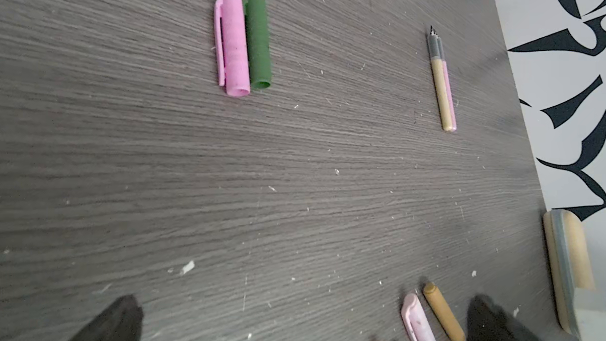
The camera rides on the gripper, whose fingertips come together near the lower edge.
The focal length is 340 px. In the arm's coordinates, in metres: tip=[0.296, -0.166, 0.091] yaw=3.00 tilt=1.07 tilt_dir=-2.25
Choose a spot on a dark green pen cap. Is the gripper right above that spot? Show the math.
Dark green pen cap: at (255, 6)
Spot straight below the gripper: (172, 303)
Offset right in the picture ≈ 0.024 m
Offset up in the picture ≈ 0.155 m
Picture right, in the arm's axes = (cos(yaw), sin(yaw)) = (cos(3.00), sin(3.00)) = (-0.990, 0.141)
Picture up, in the arm's axes = (-sin(yaw), cos(yaw)) = (-0.141, -0.990)
Move = offset right · picture right + offset up · picture up = 0.024 · (-0.990, 0.141) + 0.155 · (-0.141, -0.990) = (-0.046, -0.150) m
Goal = tip + move = (0.296, -0.166) + (-0.046, -0.150) = (0.250, -0.316) m
Distance to move = √((-0.046)² + (-0.150)²) = 0.157 m
Lined up (within 0.02 m)? 0.157 ≥ 0.02, so no
